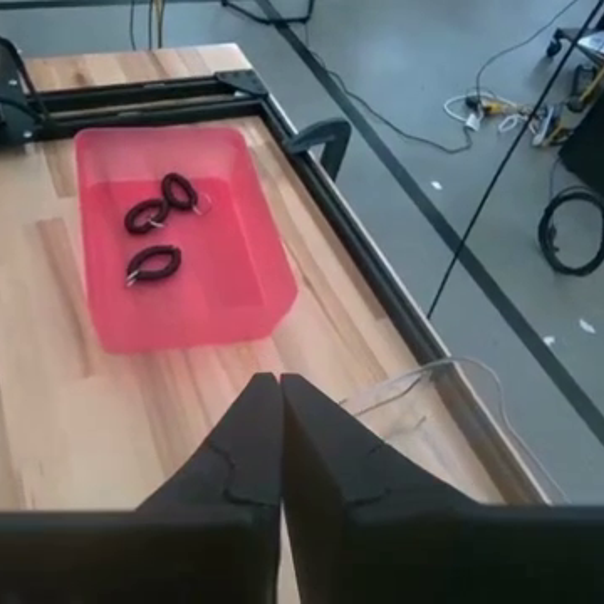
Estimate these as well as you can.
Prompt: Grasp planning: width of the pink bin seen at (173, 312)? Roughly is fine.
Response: Maybe 20 centimeters.

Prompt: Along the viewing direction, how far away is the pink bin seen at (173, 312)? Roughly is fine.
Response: 54 centimeters, roughly.

